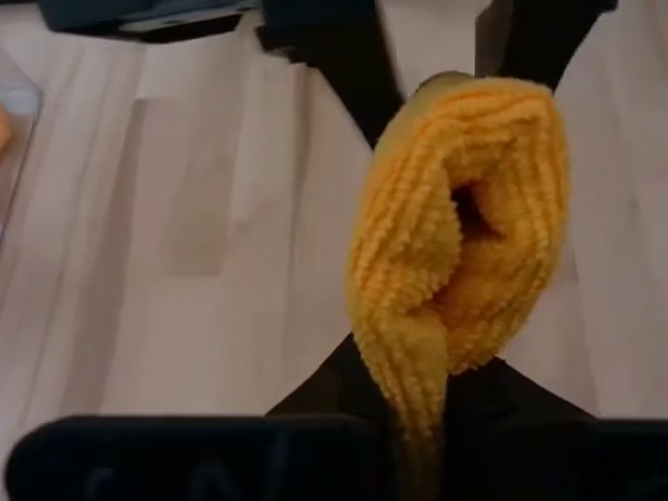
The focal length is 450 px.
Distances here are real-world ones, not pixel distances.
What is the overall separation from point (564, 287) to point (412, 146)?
0.808 feet

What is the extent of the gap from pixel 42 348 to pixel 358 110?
0.950 feet

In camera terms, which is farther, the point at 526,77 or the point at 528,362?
the point at 528,362

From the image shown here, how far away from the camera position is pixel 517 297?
0.233 feet

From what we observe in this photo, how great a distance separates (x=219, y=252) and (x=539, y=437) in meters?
0.286

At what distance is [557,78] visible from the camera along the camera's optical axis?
4.27 inches

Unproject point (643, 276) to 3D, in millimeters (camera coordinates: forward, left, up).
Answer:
(265, -193, -16)

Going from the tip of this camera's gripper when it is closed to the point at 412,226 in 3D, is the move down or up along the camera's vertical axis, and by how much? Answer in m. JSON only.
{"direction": "up", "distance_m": 0.024}

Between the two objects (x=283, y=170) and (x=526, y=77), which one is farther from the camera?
(x=283, y=170)

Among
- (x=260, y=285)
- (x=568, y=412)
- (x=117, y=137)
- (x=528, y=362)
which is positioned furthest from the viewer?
(x=117, y=137)

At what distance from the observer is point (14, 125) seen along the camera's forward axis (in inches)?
14.78

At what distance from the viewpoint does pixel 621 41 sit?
33.1 centimetres

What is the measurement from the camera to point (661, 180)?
286 millimetres

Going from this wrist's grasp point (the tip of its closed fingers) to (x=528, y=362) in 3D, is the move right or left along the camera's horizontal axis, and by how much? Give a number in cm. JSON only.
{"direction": "right", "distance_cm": 9.7}

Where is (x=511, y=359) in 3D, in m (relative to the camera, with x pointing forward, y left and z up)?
(0.259, -0.105, -0.065)

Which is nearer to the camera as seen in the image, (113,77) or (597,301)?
(597,301)

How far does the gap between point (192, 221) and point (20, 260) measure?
126mm

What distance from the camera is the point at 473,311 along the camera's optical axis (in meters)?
0.073

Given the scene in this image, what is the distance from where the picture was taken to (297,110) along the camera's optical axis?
13.71 inches

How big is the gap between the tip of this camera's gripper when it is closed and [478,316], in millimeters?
37

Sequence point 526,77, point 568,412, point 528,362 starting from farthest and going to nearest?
point 528,362 → point 526,77 → point 568,412

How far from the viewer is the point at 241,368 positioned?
281mm

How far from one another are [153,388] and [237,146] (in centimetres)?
17.7

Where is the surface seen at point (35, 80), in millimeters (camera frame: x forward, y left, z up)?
(397, 251, 144)

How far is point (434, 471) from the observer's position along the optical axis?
73mm

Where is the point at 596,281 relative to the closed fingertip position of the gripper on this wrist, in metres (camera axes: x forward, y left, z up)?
(0.160, -0.145, 0.001)

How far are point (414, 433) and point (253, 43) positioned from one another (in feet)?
1.235
